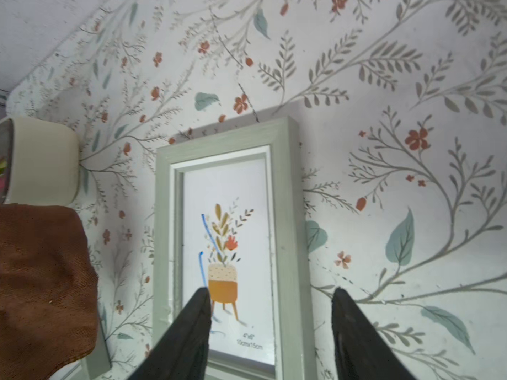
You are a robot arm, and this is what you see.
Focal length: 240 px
does the gripper need to shift left to line up with the brown cloth near <17, 291>
yes
Are my fingertips within 90cm of the cream box near <39, 162>?
yes
how far do the fingers have to go forward to get to the brown cloth near <17, 291>
Roughly is fine.
6cm
